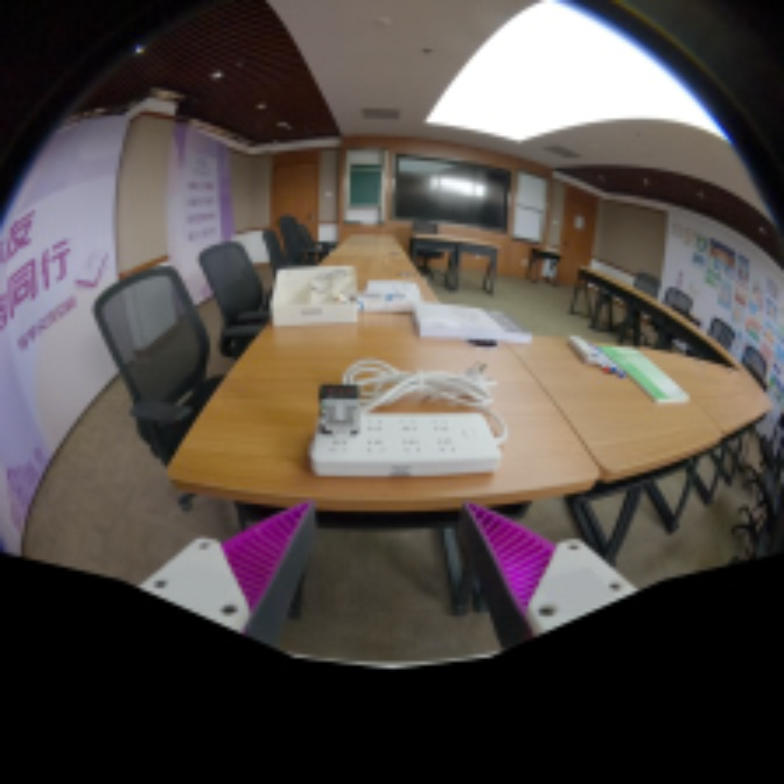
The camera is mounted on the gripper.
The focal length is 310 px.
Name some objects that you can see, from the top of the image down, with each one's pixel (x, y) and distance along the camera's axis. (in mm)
1. brown wooden door: [295, 176]; 4439 mm
2. black wall screen: [425, 187]; 4663 mm
3. brown wooden door: [579, 204]; 4912 mm
4. purple banner: [201, 204]; 2738 mm
5. black mesh office chair: [292, 239]; 2420 mm
6. black mesh office chair: [274, 253]; 1864 mm
7. black mesh office chair: [425, 257]; 4415 mm
8. black mesh office chair: [229, 271]; 1314 mm
9. white box: [306, 295]; 748 mm
10. white book: [432, 320]; 722 mm
11. black mesh office chair: [148, 323]; 764 mm
12. green book: [631, 362]; 665 mm
13. white power strip: [390, 442]; 351 mm

